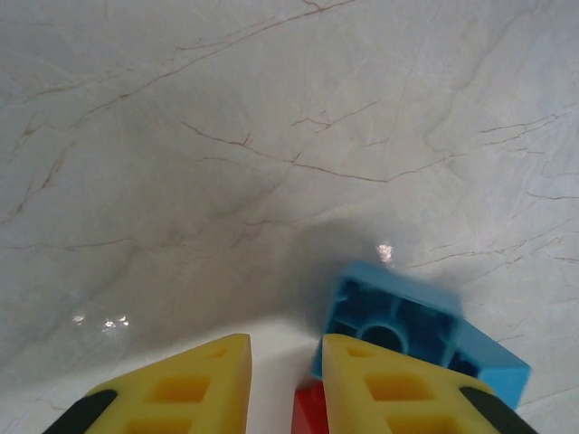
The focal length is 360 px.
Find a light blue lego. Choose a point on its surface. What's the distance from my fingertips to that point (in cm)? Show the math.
Where the fingertips would meet: at (287, 352), depth: about 9.3 cm
Light blue lego: at (412, 325), depth: about 10.8 cm
Forward = object depth - fingertip depth = 10.8 - 9.3 = 1.5 cm
Right of the fingertips: about 3.8 cm
Down from the fingertips: about -0.2 cm
Straight-line distance = sqrt(forward^2 + right^2 + down^2) = sqrt(1.5^2 + 3.8^2 + (-0.2)^2) = 4.1 cm
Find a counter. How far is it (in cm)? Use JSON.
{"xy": [181, 136], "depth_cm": 8.9}
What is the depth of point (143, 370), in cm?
6.9
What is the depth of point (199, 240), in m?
0.097
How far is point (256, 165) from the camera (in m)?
0.096
